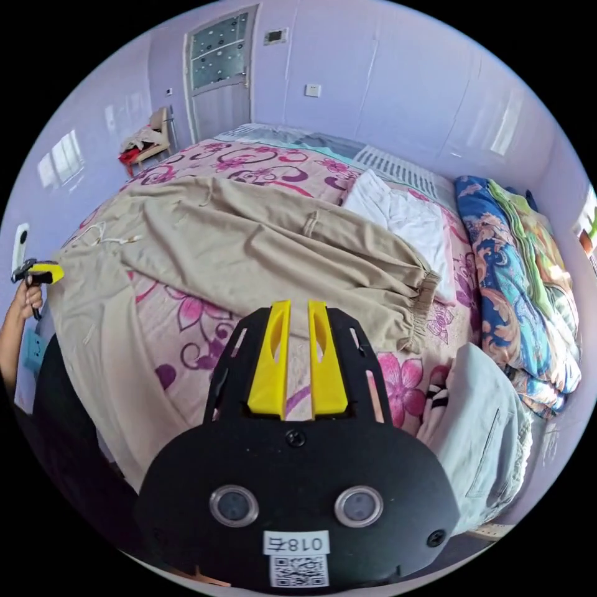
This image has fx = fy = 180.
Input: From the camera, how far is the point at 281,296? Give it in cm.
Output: 27.8 cm
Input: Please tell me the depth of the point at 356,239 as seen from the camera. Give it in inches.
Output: 11.0 in
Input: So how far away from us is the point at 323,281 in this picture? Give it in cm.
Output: 28.1 cm
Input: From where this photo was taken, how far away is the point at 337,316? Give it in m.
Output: 0.103 m
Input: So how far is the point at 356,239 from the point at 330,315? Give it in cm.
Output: 22.4 cm
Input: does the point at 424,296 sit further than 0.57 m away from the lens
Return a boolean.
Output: false
